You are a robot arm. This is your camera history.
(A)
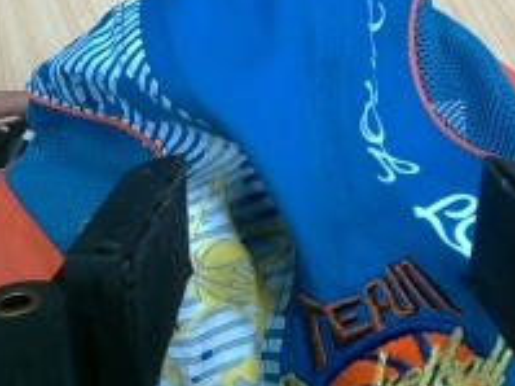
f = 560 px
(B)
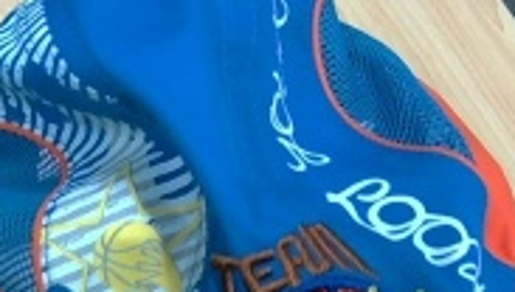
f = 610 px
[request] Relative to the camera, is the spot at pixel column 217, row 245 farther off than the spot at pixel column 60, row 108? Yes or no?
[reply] no
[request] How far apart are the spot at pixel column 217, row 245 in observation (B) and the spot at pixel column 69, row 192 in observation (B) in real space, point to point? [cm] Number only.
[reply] 4.4
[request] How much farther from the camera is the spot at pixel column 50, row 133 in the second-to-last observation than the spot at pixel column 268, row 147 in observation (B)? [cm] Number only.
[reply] 3.7
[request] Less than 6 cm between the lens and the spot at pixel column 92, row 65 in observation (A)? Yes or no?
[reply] no
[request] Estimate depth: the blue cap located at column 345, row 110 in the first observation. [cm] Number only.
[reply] 12.4
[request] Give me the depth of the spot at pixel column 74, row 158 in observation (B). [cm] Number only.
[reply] 14.8
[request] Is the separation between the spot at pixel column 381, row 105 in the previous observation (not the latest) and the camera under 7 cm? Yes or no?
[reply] no
